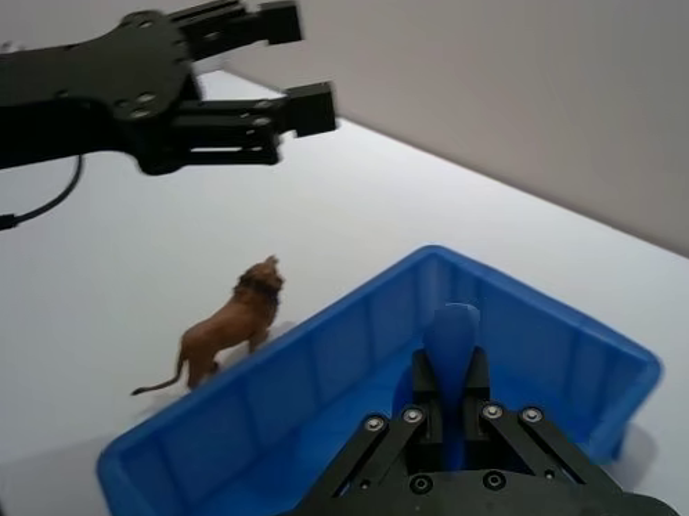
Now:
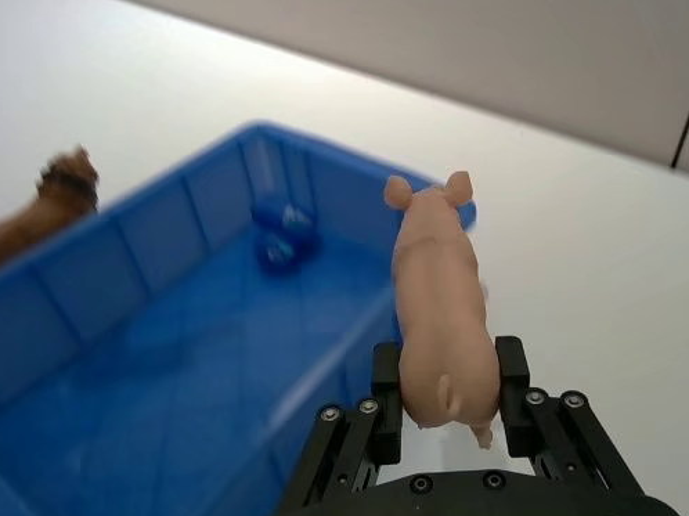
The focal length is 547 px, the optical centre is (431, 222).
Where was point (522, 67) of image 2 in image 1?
[685, 200]
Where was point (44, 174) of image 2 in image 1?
[243, 281]
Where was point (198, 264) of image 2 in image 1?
[364, 378]
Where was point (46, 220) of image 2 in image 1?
[238, 322]
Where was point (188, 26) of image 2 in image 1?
[348, 129]
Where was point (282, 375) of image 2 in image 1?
hidden
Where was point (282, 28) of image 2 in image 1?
[437, 138]
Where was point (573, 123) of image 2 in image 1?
out of view
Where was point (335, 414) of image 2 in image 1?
on the gripper
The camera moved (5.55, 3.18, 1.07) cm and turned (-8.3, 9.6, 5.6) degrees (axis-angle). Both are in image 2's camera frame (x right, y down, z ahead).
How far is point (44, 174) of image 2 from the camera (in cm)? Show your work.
Match in image 1: (243, 281)
Lens distortion: small
Corrected for the turn = (243, 281) rotated by (8.3, -9.6, -5.6) degrees = (139, 227)
Disparity in x = 139 − 44 = 95 px
Pixels from centre = 139 − 431 = -292 px
Depth = (focal length × move right − pixels from centre × move ahead) / disparity = (547 × 5.55 − (-292) × 1.07) / 95 = (3035.85 − (-312.44)) / 95 = 3348.29 / 95 = 35.2 cm
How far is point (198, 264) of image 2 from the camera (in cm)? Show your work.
Match in image 1: (364, 378)
Lens distortion: small
Corrected for the turn = (364, 378) rotated by (8.3, -9.6, -5.6) degrees = (284, 309)
Disparity in x = 284 − 198 = 86 px
Pixels from centre = 284 − 431 = -147 px
Depth = (focal length × move right − pixels from centre × move ahead) / disparity = (547 × 5.55 − (-147) × 1.07) / 86 = (3035.85 − (-157.29)) / 86 = 3193.14 / 86 = 37.1 cm
